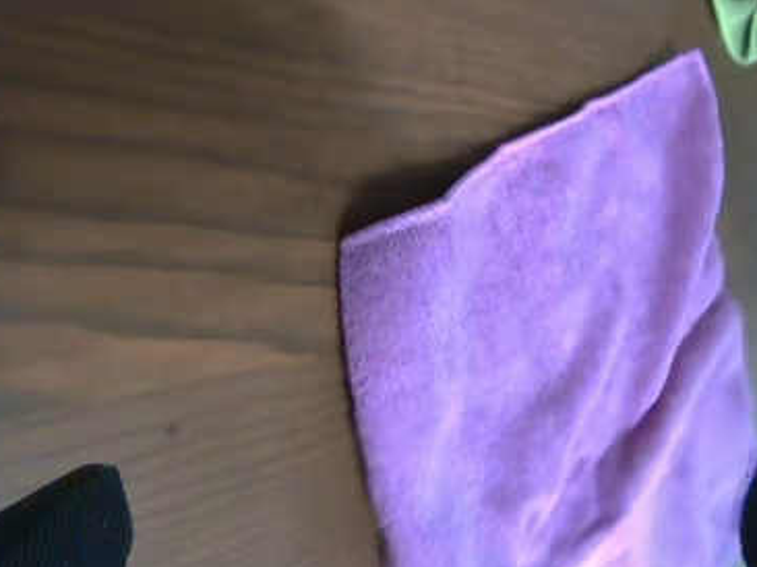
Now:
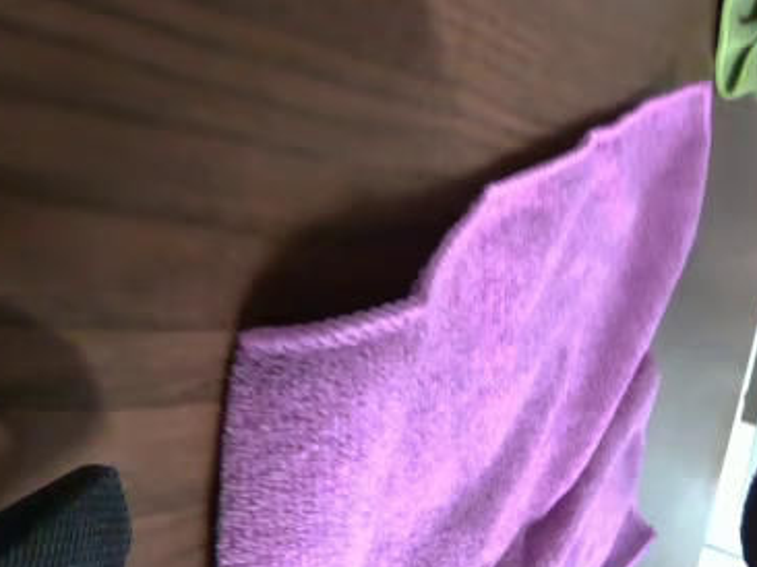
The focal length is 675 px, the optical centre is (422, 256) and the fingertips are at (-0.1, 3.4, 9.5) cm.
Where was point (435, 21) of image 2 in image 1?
[434, 45]
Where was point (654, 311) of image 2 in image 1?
[699, 244]
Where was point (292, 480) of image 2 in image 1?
[384, 318]
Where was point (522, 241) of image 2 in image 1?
[540, 183]
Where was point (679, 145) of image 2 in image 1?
[688, 105]
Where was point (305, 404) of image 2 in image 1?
[381, 268]
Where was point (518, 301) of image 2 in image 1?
[548, 228]
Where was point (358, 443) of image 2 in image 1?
[421, 293]
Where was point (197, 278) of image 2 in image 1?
[309, 209]
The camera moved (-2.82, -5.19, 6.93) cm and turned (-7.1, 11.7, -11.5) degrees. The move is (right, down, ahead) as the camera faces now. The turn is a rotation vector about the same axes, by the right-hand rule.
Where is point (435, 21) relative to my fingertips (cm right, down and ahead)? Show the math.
Match in image 1: (434, 45)
Lens distortion: small
With the camera's turn undone = (434, 45) rotated by (7.1, -11.7, 11.5) degrees = (346, -61)
Parallax in x = 346 − 435 = -89 px
Pixels from centre = 346 − 422 = -76 px
Depth = (focal length × move right − pixels from centre × move ahead) ÷ parallax = (675 × (-2.82) − (-76) × 6.93) ÷ (-89) = (-1903.5 − (-526.68)) ÷ (-89) = -1376.82 ÷ (-89) = 15.5 cm
Right of the camera = (x − centre x) × depth ÷ focal length = (435 − 422) × 15.5 ÷ 675 = 0.3 cm
Down from the camera = (y − centre y) × depth ÷ focal length = (21 − 256) × 15.5 ÷ 675 = -5.4 cm
Offset = (right, down, depth) − fingertips = (0.3, -5.4, 15.5) − (-0.1, 3.4, 9.5) = (0.4, -8.8, 6.0) cm
Between the fingers? no
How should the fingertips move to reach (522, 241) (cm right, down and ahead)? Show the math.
Match in image 1: (540, 183)
Lens distortion: small
With the camera's turn undone = (540, 183) rotated by (7.1, -11.7, 11.5) degrees = (423, 111)
Parallax in y = 111 − 241 = -130 px
Pixels from centre = 111 − 256 = -145 px
Depth = (focal length × move down − pixels from centre × move ahead) ÷ parallax = (675 × (-5.19) − (-145) × 6.93) ÷ (-130) = (-3503.25 − (-1004.85)) ÷ (-130) = -2498.4 ÷ (-130) = 19.2 cm
Right of the camera = (x − centre x) × depth ÷ focal length = (522 − 422) × 19.2 ÷ 675 = 2.8 cm
Down from the camera = (y − centre y) × depth ÷ focal length = (241 − 256) × 19.2 ÷ 675 = -0.4 cm
Offset = (right, down, depth) − fingertips = (2.8, -0.4, 19.2) − (-0.1, 3.4, 9.5) = (2.9, -3.8, 9.7) cm
Between the fingers? no
